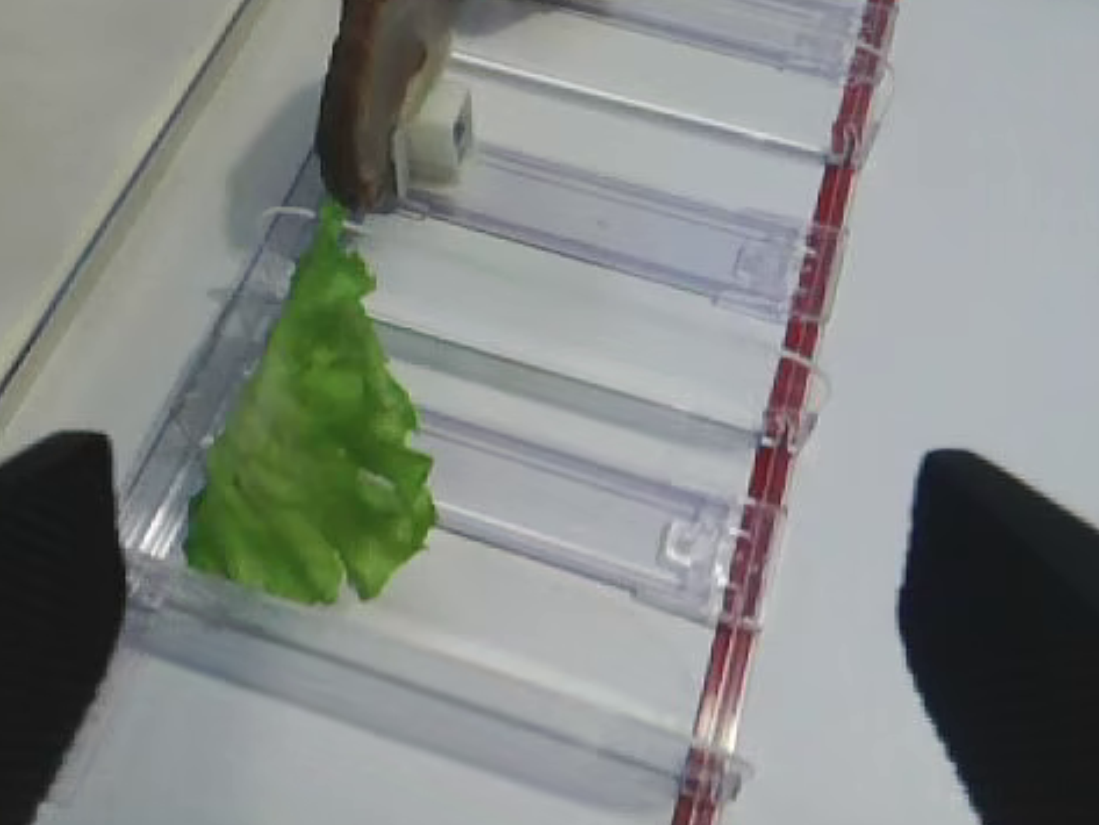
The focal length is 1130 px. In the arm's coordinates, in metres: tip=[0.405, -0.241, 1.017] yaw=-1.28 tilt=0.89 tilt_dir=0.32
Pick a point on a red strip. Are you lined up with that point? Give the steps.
Red strip: at (726, 677)
Going straight down, the gripper lands at: (539, 745)
Gap right in the picture ≈ 0.053 m
Gap up in the picture ≈ 0.019 m
Picture right, in the arm's axes = (cos(yaw), sin(yaw)) = (cos(-1.28), sin(-1.28)) = (0.287, -0.958)
Picture up, in the arm's axes = (-sin(yaw), cos(yaw)) = (0.958, 0.287)
Move = gap right × picture right + gap up × picture up = 0.053 × (0.287, -0.958) + 0.019 × (0.958, 0.287) = (0.033, -0.045) m
Target = tip + move = (0.405, -0.241) + (0.033, -0.045) = (0.438, -0.286) m
Distance to move = √(0.033² + (-0.045)²) = 0.056 m
Lined up (within 0.02 m)? 0.056 ≥ 0.02, so no
